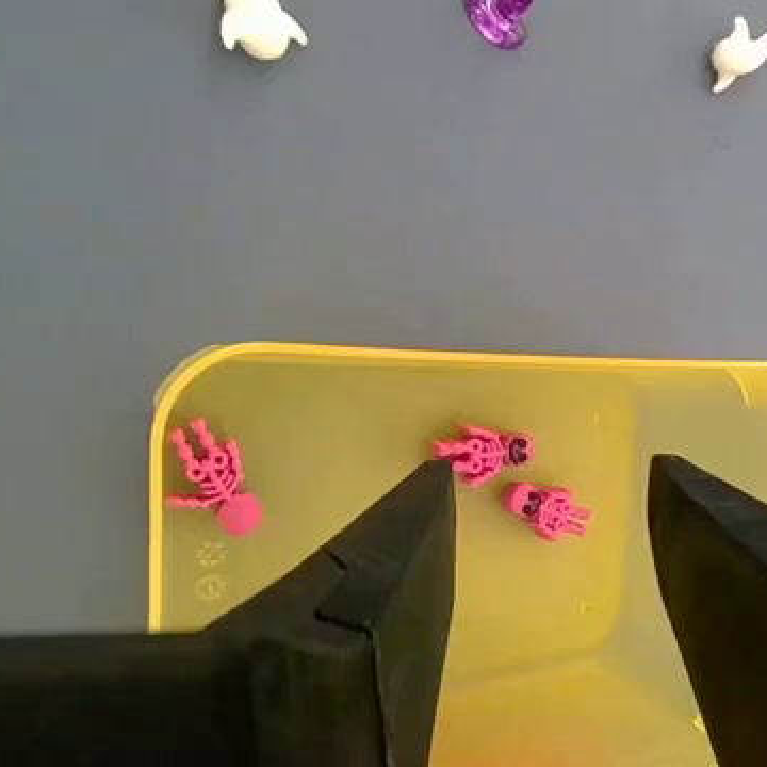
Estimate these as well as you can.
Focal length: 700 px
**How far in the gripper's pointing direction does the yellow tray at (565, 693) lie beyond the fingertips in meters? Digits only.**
0.094

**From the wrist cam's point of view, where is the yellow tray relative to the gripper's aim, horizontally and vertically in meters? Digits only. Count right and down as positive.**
0.019, 0.132

